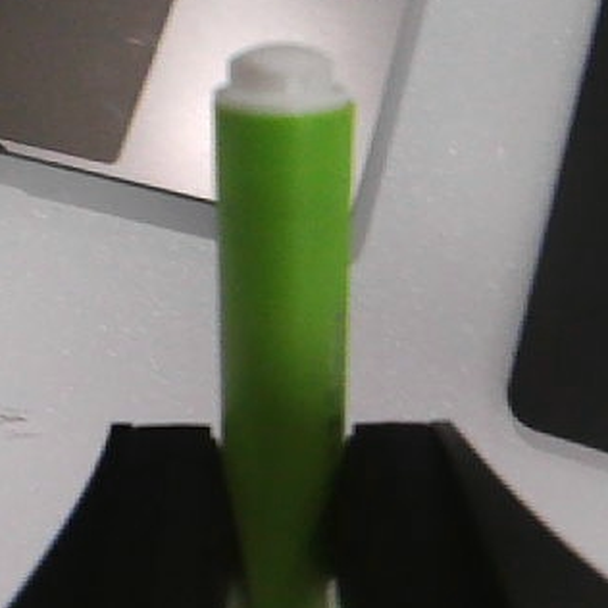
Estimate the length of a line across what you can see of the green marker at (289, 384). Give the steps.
Actual span: about 1.4 cm
Endpoints: (222, 384), (345, 384)
Span in the image = 345 - 222 = 123 px
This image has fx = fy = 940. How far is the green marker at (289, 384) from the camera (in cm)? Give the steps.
Distance from the camera = focal length * actual span / span in the image = 940 * 1.4 / 123 = 10.7 cm
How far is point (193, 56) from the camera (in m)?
0.344
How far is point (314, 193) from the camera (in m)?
0.093
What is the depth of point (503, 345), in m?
0.305
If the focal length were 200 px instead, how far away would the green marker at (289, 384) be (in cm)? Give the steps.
Distance from the camera = focal length * actual span / span in the image = 200 * 1.4 / 123 = 2.3 cm
